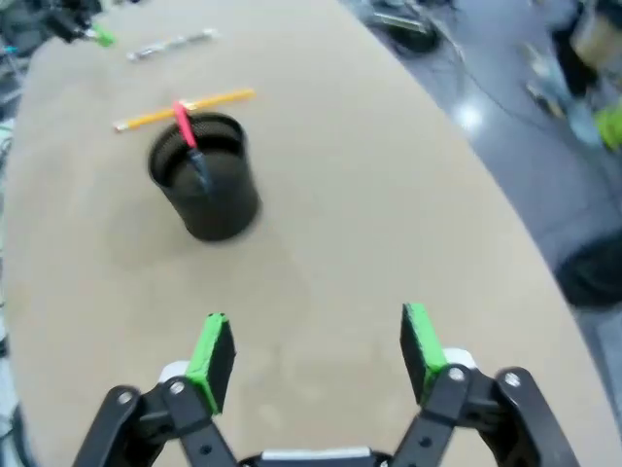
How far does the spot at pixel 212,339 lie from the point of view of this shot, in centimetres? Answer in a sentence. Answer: Seen from the camera, the spot at pixel 212,339 lies at a depth of 11.9 centimetres.
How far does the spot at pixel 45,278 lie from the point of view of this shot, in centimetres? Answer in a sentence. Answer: Seen from the camera, the spot at pixel 45,278 lies at a depth of 31.5 centimetres.
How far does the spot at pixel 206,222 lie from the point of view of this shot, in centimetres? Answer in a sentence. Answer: Seen from the camera, the spot at pixel 206,222 lies at a depth of 29.7 centimetres.
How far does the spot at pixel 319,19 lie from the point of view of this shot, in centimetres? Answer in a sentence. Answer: Seen from the camera, the spot at pixel 319,19 lies at a depth of 49.3 centimetres.
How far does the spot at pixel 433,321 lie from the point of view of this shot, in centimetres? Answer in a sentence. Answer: Seen from the camera, the spot at pixel 433,321 lies at a depth of 30.8 centimetres.
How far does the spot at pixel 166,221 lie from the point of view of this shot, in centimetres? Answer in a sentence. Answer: Seen from the camera, the spot at pixel 166,221 lies at a depth of 34.5 centimetres.
